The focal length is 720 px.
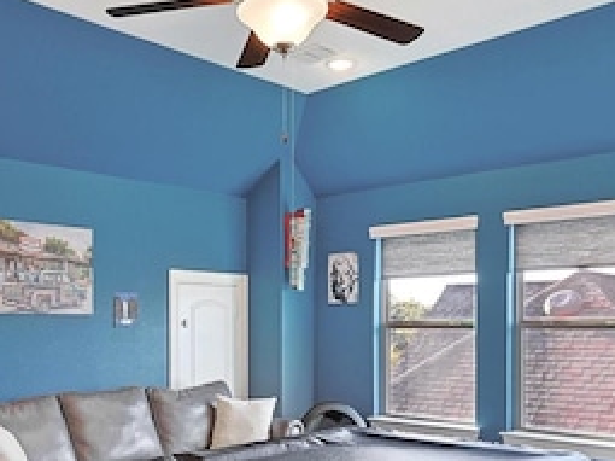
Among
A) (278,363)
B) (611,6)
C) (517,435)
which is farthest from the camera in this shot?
(278,363)

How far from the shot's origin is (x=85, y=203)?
5250mm

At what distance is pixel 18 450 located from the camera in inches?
153

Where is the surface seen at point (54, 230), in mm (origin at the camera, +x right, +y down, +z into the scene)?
(-1763, 20, 5027)

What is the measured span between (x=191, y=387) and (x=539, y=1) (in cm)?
353

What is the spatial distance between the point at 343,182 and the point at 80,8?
269cm

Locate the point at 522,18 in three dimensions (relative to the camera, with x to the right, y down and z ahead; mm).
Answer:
(1196, -1154, 4313)

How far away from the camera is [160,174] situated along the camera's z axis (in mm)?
5647

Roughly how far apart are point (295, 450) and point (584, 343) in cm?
252

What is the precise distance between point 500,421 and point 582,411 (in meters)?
0.58

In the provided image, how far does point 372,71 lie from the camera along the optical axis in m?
5.22

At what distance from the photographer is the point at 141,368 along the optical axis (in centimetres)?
542

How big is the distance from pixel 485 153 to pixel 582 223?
84cm

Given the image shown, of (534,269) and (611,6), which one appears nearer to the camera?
(611,6)

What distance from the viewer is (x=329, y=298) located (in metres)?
6.31

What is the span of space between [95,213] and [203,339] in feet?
4.45

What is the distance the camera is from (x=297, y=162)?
625cm

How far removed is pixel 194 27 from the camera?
4.41m

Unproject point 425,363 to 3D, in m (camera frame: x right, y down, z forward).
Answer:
(0.94, 1.08, 5.72)

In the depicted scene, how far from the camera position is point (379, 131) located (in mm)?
5629

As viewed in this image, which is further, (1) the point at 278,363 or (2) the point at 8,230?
(1) the point at 278,363

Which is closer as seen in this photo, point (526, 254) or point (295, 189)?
point (526, 254)

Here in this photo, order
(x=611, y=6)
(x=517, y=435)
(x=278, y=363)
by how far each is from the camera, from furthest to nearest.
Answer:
(x=278, y=363) → (x=517, y=435) → (x=611, y=6)
